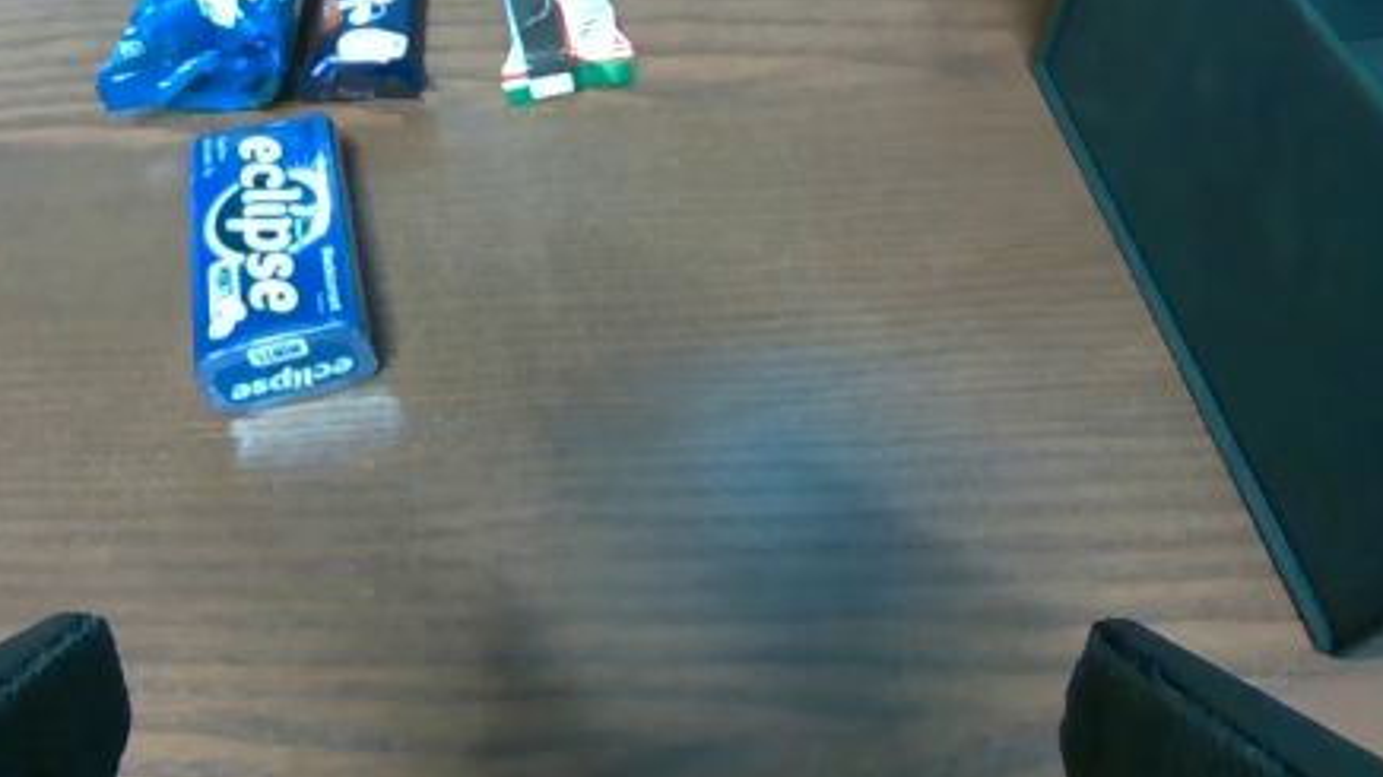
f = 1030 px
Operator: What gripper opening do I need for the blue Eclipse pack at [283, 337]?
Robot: Roughly 3.7 cm.
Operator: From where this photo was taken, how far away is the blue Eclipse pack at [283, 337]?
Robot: Somewhere near 23.4 cm.
